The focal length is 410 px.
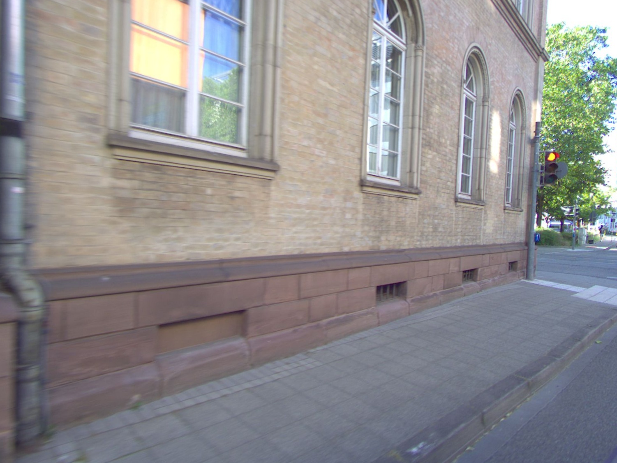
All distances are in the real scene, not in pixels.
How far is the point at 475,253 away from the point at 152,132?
654cm

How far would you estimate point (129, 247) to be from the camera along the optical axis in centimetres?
288

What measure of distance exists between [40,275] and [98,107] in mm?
1077

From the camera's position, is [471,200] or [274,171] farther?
[471,200]

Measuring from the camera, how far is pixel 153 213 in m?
3.00

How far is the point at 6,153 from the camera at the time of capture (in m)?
2.24

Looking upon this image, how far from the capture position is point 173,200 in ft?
10.2

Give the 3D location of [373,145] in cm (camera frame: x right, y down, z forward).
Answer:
(91, -115, 567)

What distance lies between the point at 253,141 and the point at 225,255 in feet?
3.58

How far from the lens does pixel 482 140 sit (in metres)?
8.27

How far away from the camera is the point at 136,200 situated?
9.50 feet

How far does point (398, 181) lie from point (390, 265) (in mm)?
1327

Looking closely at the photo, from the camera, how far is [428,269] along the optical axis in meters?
6.29

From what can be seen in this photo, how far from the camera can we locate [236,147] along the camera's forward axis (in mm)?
3791

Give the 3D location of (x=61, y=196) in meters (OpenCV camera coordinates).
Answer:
(-1.53, -0.21, 2.55)

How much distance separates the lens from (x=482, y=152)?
8273 mm

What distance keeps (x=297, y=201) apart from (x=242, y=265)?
36.7 inches

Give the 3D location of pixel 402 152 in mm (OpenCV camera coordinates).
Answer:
(1420, -1141, 6102)

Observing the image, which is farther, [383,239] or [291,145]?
[383,239]

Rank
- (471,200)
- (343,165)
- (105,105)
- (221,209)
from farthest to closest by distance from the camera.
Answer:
(471,200) > (343,165) > (221,209) > (105,105)

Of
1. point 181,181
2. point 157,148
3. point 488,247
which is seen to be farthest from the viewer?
point 488,247

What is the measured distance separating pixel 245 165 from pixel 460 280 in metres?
5.17

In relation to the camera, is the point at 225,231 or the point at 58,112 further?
the point at 225,231
